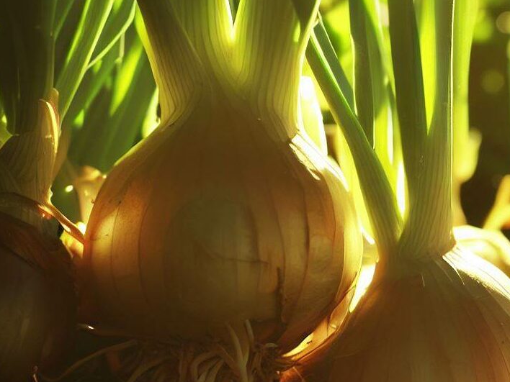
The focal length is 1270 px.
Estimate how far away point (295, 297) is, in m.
0.388
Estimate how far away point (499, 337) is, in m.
0.405
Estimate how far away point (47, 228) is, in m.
0.408
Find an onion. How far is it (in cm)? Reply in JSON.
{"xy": [222, 232], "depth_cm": 37.4}
